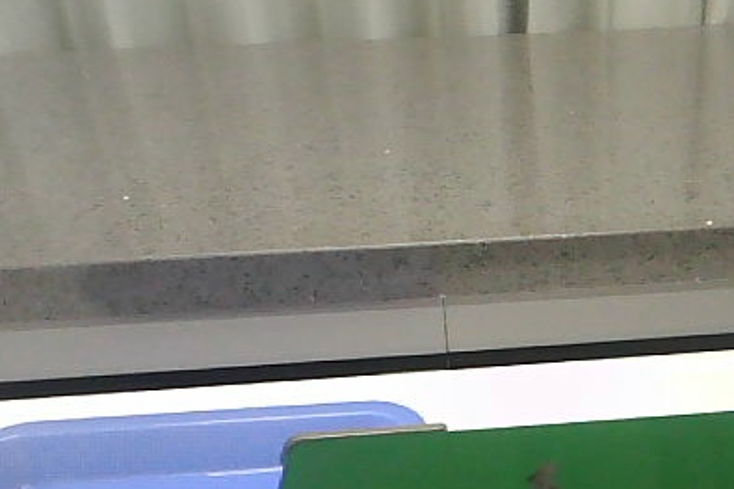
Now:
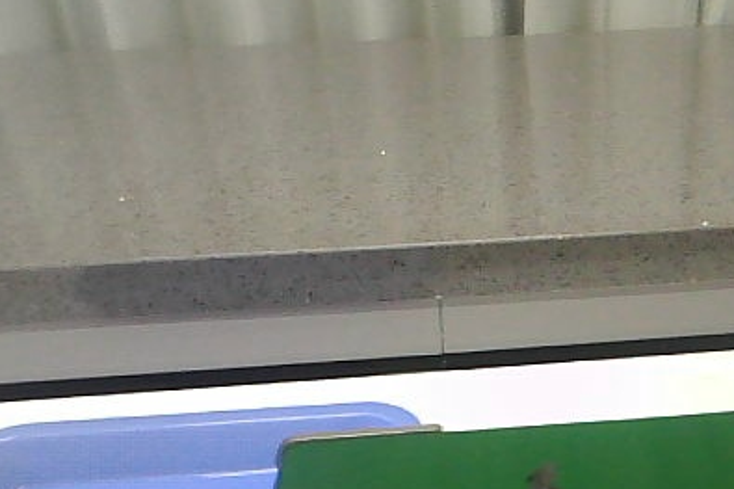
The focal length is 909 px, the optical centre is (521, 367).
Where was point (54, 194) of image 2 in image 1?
[59, 192]
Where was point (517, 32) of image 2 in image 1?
[521, 31]
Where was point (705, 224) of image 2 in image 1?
[709, 223]
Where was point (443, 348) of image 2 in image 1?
[447, 347]
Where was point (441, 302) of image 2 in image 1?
[445, 301]
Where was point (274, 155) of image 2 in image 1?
[278, 154]
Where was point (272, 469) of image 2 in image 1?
[276, 467]
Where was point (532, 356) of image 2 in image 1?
[536, 355]
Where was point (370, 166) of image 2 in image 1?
[374, 165]
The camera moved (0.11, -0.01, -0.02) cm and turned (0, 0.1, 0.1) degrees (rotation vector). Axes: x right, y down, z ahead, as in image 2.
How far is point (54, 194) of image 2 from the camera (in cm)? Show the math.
In image 1: (59, 192)
Lens distortion: small
With the camera's turn undone = (59, 192) rotated by (0, -0.1, -0.1) degrees = (57, 193)
Shift in x = 57 - 54 = 3 px, too small to triangulate
Depth by eye ≈ 66.9 cm
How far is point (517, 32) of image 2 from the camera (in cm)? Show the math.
In image 1: (521, 31)
Lens distortion: small
With the camera's turn undone = (521, 31) rotated by (0, -0.1, -0.1) degrees = (519, 31)
Shift in x = 519 - 517 = 2 px, too small to triangulate
Depth by eye ≈ 111.8 cm
